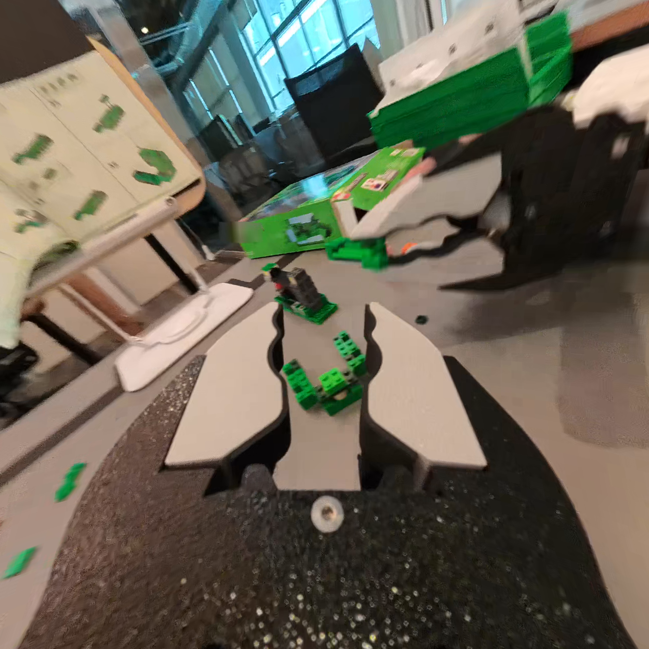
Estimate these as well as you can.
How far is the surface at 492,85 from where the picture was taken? about 42.1 centimetres
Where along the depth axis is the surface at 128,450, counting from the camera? about 6.4 centimetres
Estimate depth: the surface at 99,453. about 29.6 centimetres
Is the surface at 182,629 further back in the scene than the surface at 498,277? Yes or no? no
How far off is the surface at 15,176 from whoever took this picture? about 30.6 centimetres
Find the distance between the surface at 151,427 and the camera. about 6.9 centimetres
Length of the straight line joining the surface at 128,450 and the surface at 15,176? about 43.3 centimetres
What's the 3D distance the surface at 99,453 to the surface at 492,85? about 72.9 centimetres
